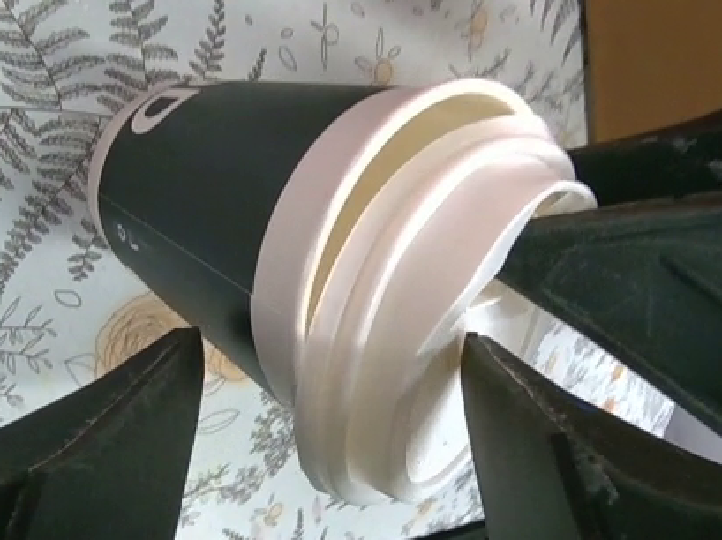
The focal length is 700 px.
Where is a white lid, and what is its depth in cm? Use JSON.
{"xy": [380, 415], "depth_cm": 12.5}
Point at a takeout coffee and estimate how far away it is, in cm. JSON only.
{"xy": [329, 226], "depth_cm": 11.9}
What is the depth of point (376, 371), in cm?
12.2
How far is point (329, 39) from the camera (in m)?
0.244
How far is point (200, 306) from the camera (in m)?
0.149
